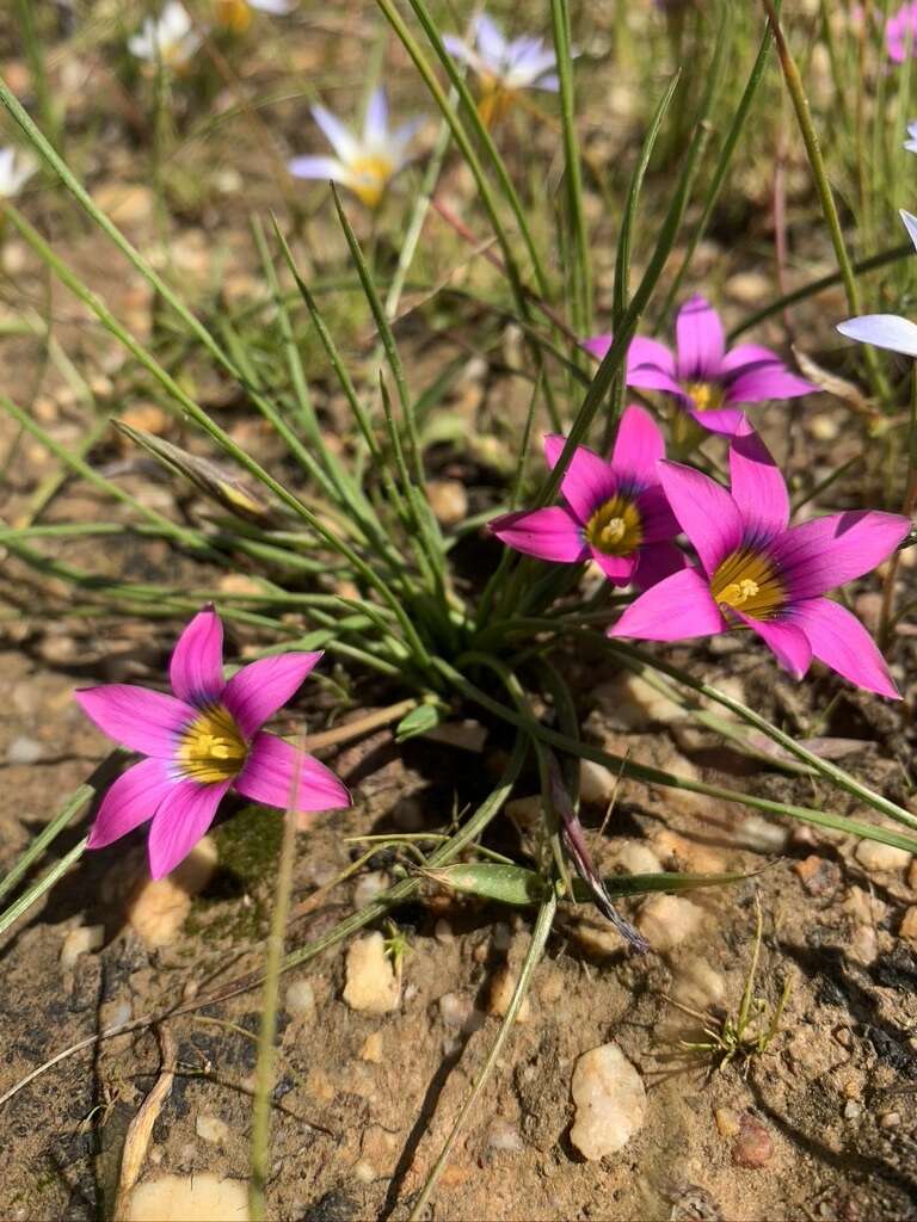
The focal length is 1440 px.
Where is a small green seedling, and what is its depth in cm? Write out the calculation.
Position in the image: (737, 1025)
Endpoints: (715, 1067), (759, 899)
Apparent size = √((759 - 715)² + (1067 - 899)²) = 174 px
Actual size ≈ 2.2 cm
Depth = focal length × actual size / apparent size = 1440 × 2.2 / 174 = 18.2 cm
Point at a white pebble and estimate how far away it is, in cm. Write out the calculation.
Position in the image: (605, 1103)
Endpoints: (602, 1158), (610, 1044)
Apparent size = √((610 - 602)² + (1158 - 1044)²) = 114 px
Actual size ≈ 1.4 cm
Depth = focal length × actual size / apparent size = 1440 × 1.4 / 114 = 17.7 cm
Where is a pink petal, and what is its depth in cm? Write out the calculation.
Position in the image: (672, 611)
Endpoints: (608, 629), (713, 600)
Apparent size = √((713 - 608)² + (629 - 600)²) = 109 px
Actual size ≈ 1.2 cm
Depth = focal length × actual size / apparent size = 1440 × 1.2 / 109 = 15.9 cm
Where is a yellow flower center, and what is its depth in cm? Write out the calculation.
Position in the image: (211, 747)
Endpoints: (203, 783), (221, 705)
Apparent size = √((221 - 203)² + (783 - 705)²) = 80 px
Actual size ≈ 1.1 cm
Depth = focal length × actual size / apparent size = 1440 × 1.1 / 80 = 19.8 cm
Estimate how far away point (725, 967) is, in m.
0.19
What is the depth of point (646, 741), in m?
0.21
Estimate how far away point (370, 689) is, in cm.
22.2
